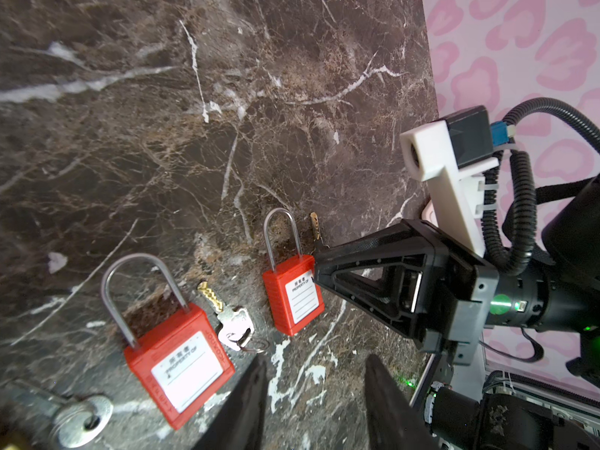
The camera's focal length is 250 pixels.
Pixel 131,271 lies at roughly 5.5 inches from the camera.
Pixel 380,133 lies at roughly 12.0 inches from the camera.
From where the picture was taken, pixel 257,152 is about 7.5 inches away.
